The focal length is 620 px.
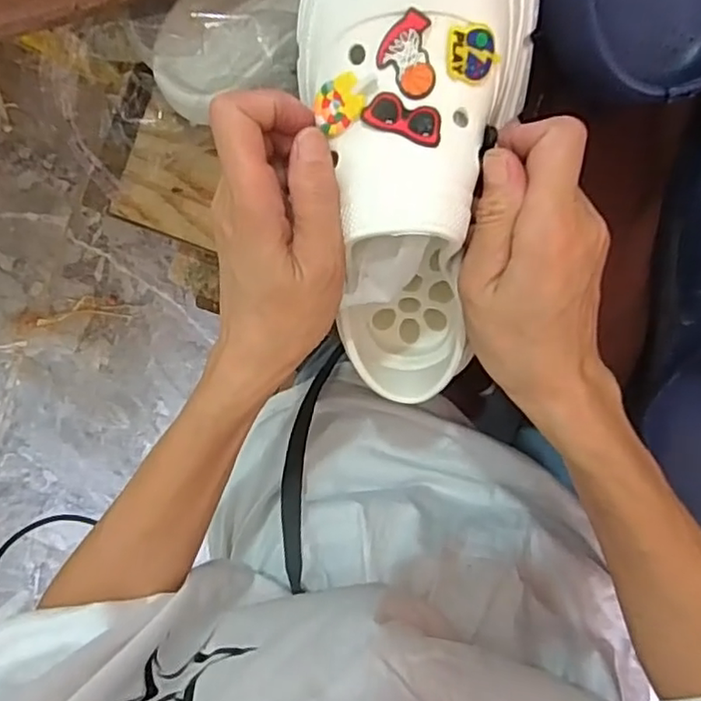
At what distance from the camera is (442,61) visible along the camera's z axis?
0.249 metres

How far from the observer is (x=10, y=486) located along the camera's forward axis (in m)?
1.175

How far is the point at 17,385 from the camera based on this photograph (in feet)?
3.832

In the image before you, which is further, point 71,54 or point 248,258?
point 71,54

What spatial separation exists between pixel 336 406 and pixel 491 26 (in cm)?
32.8

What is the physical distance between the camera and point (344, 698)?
256mm

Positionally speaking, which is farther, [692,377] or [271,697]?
[692,377]

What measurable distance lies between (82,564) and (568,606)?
344mm

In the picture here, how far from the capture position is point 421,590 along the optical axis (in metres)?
0.401

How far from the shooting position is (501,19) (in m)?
0.254

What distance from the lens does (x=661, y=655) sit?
318 millimetres

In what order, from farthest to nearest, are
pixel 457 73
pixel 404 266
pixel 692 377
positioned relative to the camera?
pixel 692 377 → pixel 404 266 → pixel 457 73

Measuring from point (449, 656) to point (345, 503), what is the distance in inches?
6.18

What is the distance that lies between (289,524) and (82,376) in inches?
33.64

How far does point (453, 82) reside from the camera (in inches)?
9.93

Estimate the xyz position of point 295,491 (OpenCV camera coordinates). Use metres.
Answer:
(-0.042, 0.104, 0.458)

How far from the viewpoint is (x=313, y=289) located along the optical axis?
0.879 feet

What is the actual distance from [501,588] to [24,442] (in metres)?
1.049

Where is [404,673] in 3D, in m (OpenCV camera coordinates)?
(0.024, 0.145, 0.279)

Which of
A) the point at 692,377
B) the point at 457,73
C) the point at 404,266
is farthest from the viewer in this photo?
the point at 692,377

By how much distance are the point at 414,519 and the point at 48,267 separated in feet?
3.263

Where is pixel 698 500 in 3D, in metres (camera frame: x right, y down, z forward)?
(0.220, 0.095, 0.396)
